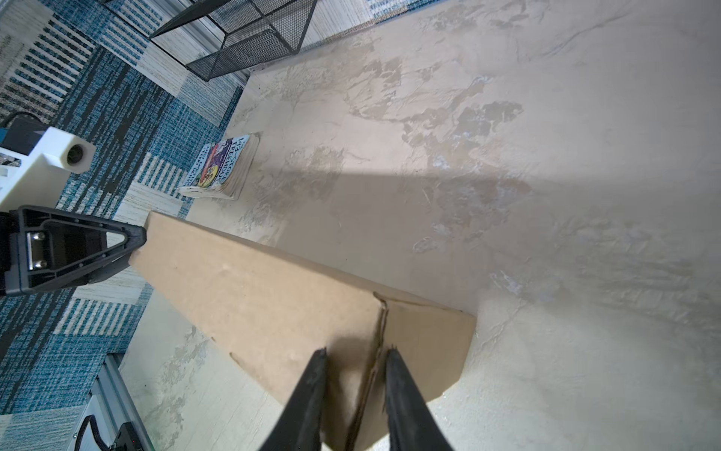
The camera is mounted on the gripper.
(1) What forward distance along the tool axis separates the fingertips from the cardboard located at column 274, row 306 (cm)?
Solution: 2.9 cm from the fingertips.
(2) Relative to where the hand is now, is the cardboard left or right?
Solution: I'm going with left.
